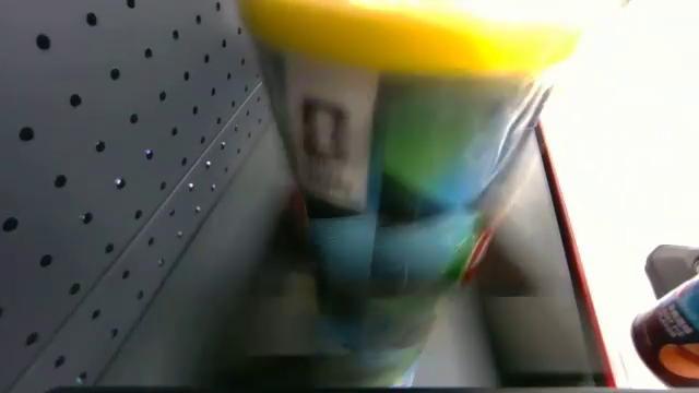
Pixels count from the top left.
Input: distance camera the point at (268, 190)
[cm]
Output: 31.4 cm
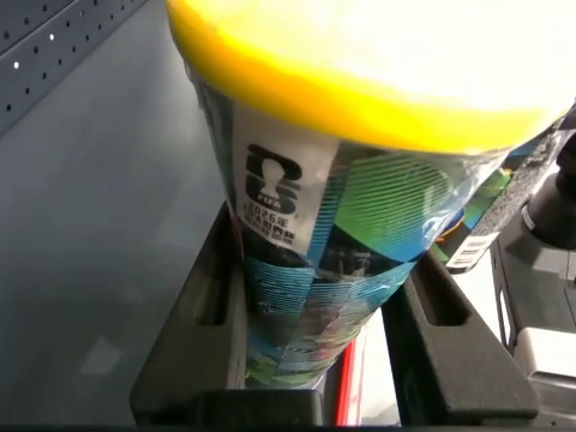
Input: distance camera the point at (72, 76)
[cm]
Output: 38.1 cm
